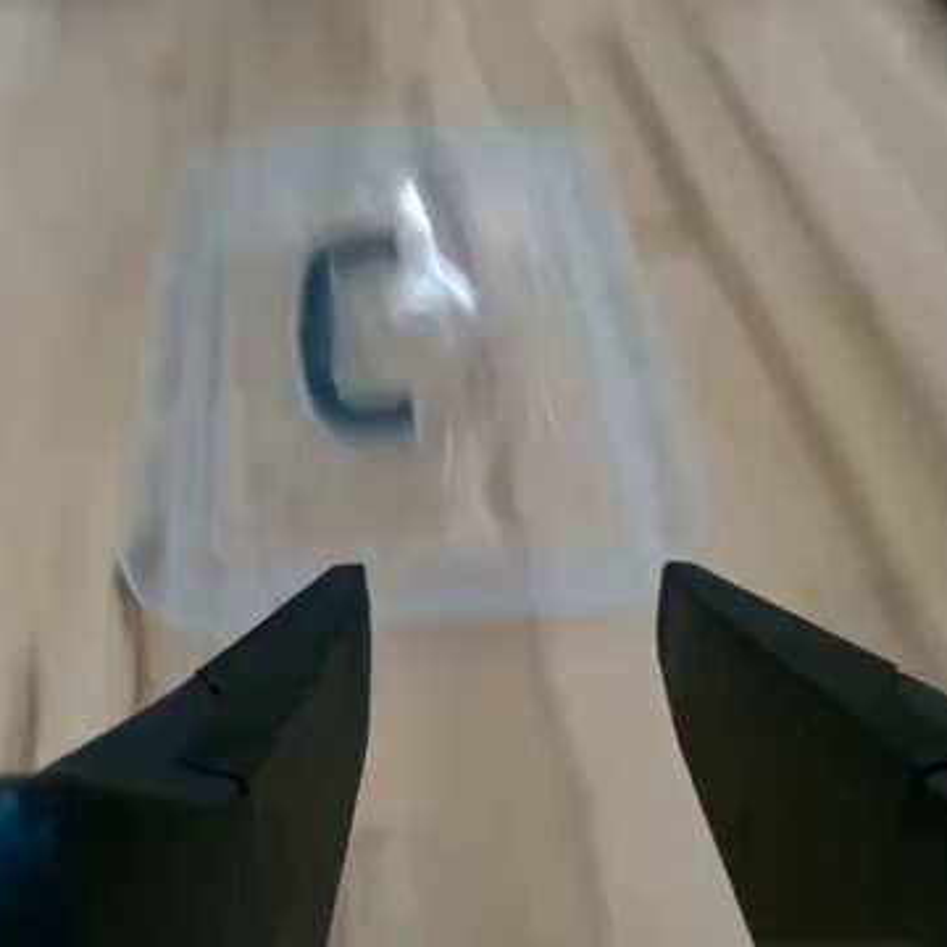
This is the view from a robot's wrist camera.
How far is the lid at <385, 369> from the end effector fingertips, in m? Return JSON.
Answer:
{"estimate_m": 0.243}
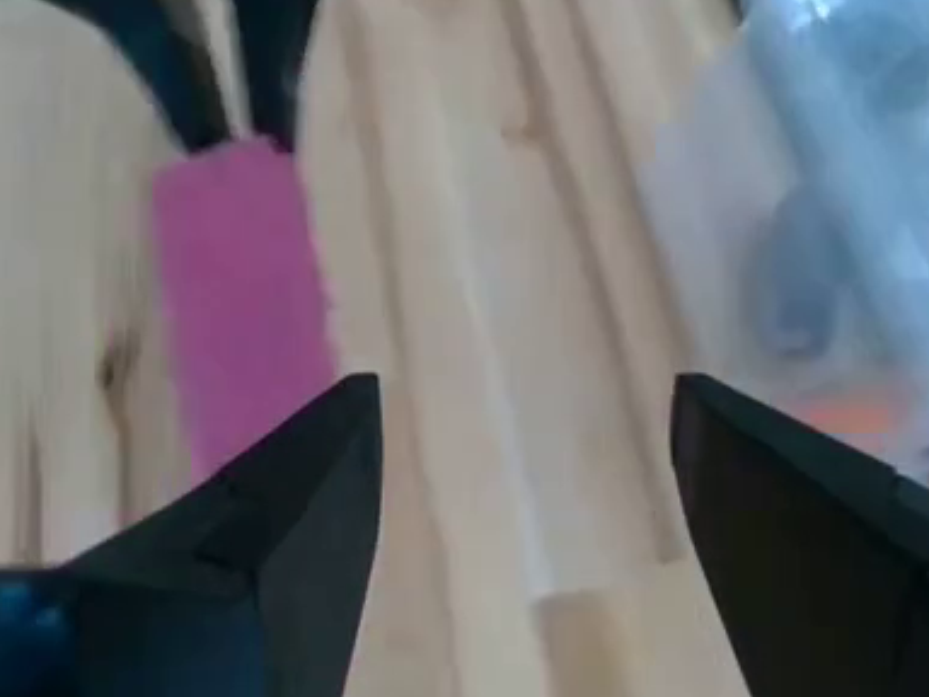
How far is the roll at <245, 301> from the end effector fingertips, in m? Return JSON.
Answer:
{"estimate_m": 0.100}
